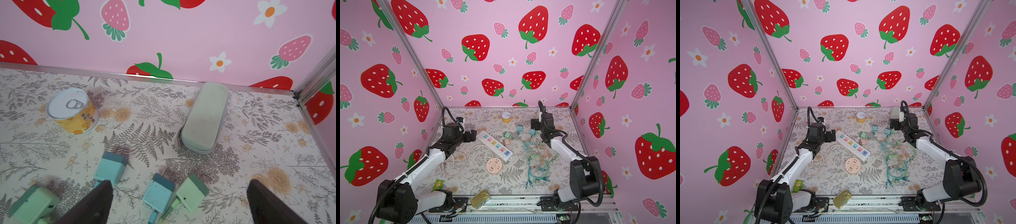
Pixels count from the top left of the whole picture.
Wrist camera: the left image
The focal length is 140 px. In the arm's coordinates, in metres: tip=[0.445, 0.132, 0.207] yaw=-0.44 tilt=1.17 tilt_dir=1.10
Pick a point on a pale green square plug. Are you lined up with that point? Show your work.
Pale green square plug: pixel (33, 204)
Spot straight below the gripper: (171, 218)
Error right in the picture ≈ -0.216 m
Error up in the picture ≈ 0.017 m
Picture right, in the arm's axes = (cos(yaw), sin(yaw)) = (cos(-0.44), sin(-0.44)) = (0.905, -0.426)
Picture up, in the arm's axes = (-sin(yaw), cos(yaw)) = (0.426, 0.905)
Move = error right · picture right + error up · picture up = -0.216 · (0.905, -0.426) + 0.017 · (0.426, 0.905) = (-0.188, 0.107) m
Target = tip + move = (0.445, 0.132) + (-0.188, 0.107) = (0.257, 0.239) m
Distance to move = √((-0.188)² + 0.107²) = 0.216 m
Lined up (within 0.02 m)? 0.216 ≥ 0.02, so no
